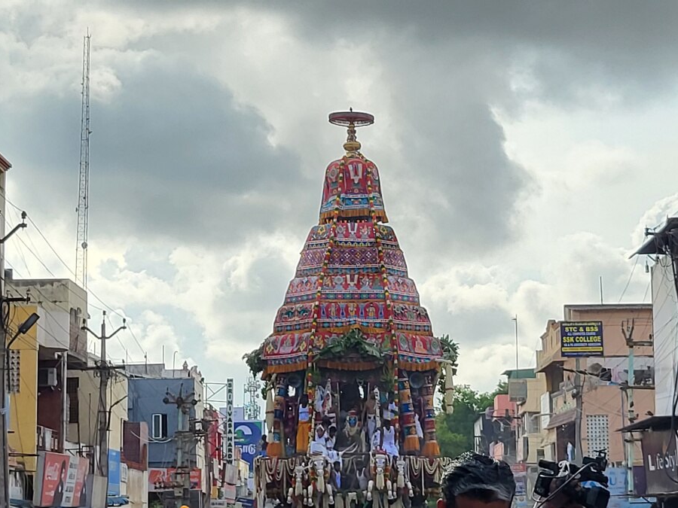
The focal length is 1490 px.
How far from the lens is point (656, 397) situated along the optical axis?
48564 millimetres

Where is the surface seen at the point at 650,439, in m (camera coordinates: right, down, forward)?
(10.37, 6.17, 49.41)

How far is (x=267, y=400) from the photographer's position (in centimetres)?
4752

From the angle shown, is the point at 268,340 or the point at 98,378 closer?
the point at 268,340

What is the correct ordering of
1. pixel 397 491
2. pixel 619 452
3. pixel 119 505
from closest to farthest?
pixel 397 491, pixel 119 505, pixel 619 452

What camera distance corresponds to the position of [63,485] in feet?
150

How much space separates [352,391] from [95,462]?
13.7m

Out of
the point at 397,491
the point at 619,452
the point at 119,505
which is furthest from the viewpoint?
the point at 619,452

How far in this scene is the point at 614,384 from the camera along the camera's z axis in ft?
230

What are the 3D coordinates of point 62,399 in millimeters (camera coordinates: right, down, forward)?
(-9534, 5021, 51464)

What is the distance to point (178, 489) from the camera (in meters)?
68.7

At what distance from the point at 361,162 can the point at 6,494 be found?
18.8m

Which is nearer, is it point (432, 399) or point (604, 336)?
point (432, 399)

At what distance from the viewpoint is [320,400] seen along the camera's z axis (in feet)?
148

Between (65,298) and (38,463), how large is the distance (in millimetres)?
13187

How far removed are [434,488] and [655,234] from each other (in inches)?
518

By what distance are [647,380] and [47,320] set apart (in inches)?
1126

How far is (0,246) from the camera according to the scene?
33.9 metres

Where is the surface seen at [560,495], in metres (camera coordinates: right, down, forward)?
(1.07, 1.17, 7.18)

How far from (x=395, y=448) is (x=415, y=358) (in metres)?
2.84

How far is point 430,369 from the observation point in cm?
4619

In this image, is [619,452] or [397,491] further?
[619,452]

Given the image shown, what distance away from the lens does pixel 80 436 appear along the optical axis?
204 feet
